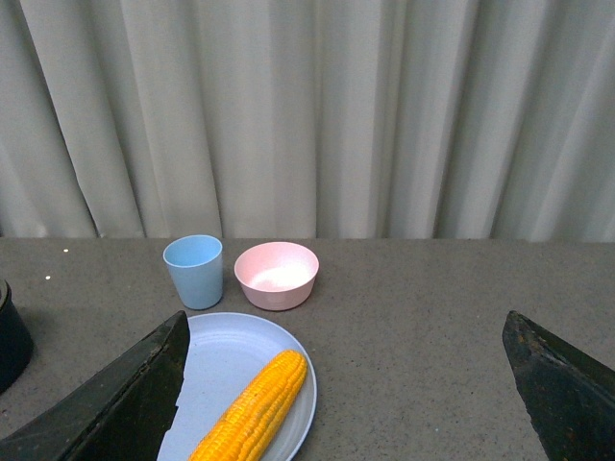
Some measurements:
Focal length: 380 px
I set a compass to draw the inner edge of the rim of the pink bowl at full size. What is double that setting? 4.6 inches
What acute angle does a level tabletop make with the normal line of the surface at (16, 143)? 5°
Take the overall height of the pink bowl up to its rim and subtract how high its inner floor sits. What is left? 1.6 inches
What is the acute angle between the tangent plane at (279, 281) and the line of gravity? 85°
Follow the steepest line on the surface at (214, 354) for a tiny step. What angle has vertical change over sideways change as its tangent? 2°
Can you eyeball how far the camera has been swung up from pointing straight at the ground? 61°
